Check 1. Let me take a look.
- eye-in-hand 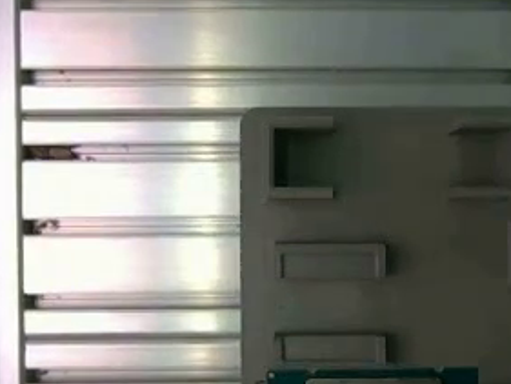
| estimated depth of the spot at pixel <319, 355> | 37 centimeters. |
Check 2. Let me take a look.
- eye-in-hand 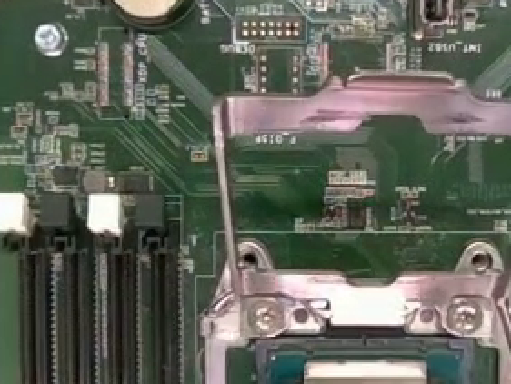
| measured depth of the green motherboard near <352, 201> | 17 centimeters. |
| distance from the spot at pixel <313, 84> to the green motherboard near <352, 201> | 3 centimeters. |
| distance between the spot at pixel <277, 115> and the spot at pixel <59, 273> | 6 centimeters. |
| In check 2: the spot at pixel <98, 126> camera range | 18 centimeters. |
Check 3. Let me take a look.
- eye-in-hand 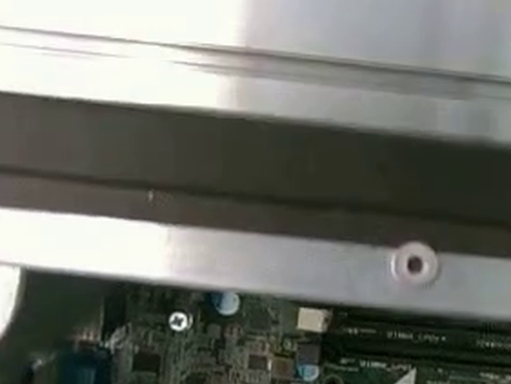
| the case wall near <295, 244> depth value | 8 centimeters. |
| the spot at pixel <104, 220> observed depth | 8 centimeters. |
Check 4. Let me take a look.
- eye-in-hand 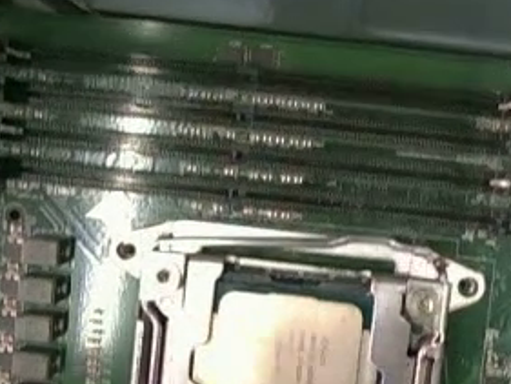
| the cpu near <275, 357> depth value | 19 centimeters. |
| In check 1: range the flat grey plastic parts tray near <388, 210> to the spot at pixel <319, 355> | 8 centimeters. |
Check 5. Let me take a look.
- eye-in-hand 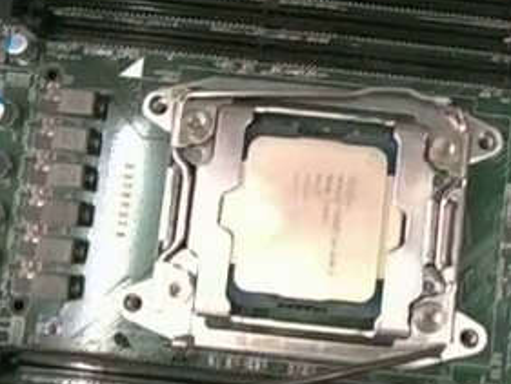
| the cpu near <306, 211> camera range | 20 centimeters. |
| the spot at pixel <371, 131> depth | 20 centimeters. |
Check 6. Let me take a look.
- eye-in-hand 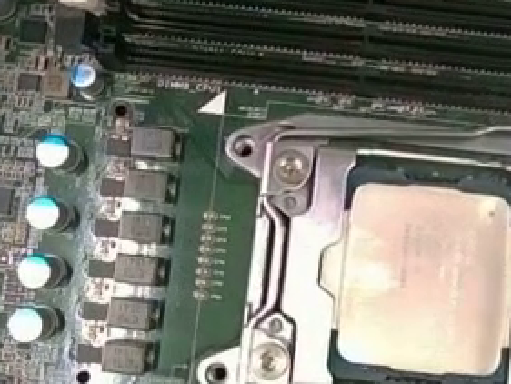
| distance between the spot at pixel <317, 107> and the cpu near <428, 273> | 5 centimeters. |
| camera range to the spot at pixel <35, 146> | 19 centimeters. |
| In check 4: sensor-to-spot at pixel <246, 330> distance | 20 centimeters. |
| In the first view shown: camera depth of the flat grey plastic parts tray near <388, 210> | 37 centimeters. |
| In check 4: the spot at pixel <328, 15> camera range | 18 centimeters. |
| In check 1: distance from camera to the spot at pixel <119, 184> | 39 centimeters. |
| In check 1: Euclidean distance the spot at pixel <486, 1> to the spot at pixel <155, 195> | 21 centimeters. |
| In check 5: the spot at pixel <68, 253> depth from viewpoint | 21 centimeters. |
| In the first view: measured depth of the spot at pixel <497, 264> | 37 centimeters. |
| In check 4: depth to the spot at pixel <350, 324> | 19 centimeters. |
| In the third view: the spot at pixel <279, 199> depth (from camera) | 8 centimeters. |
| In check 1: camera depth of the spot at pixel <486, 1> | 38 centimeters. |
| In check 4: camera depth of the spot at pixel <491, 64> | 19 centimeters. |
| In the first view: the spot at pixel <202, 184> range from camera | 39 centimeters. |
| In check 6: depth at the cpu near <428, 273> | 17 centimeters. |
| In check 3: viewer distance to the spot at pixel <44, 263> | 8 centimeters. |
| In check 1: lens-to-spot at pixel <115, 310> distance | 39 centimeters. |
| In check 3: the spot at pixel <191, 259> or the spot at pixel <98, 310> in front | The spot at pixel <191, 259>. |
